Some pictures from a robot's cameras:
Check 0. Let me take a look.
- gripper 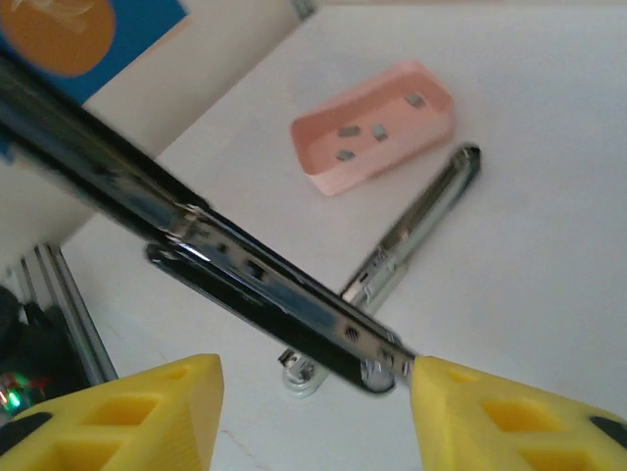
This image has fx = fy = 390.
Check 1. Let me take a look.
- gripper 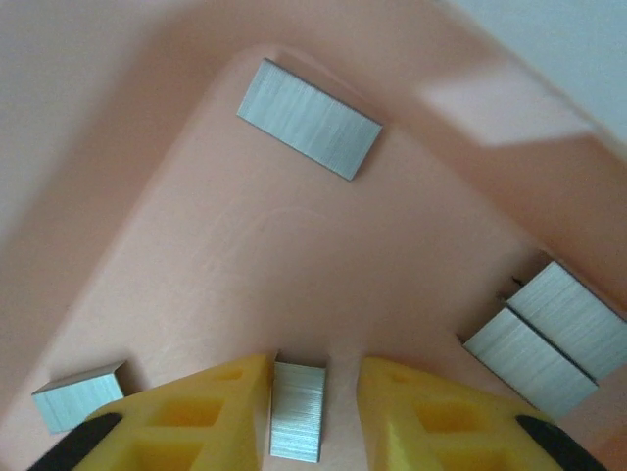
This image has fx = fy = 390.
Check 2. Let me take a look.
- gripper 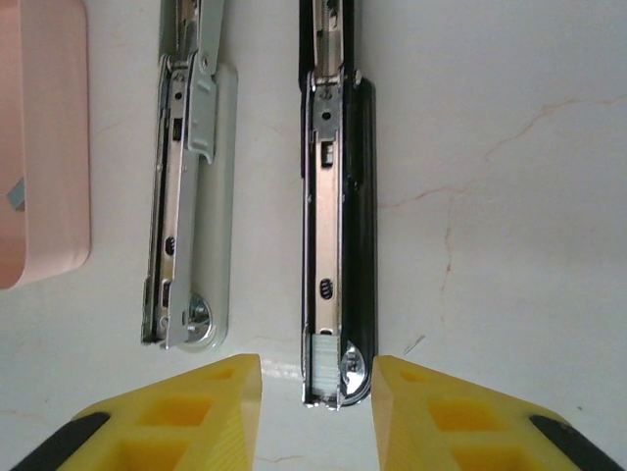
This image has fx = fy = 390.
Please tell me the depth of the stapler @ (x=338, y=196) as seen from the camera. 15.7 cm
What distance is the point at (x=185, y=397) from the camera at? 7.0 cm
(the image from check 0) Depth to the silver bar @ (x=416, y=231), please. 35.2 cm
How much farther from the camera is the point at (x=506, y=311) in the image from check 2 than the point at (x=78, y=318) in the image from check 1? 6.4 cm
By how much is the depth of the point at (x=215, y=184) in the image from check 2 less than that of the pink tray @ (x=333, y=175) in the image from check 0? 23.0 cm
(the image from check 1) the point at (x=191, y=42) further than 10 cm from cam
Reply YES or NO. NO
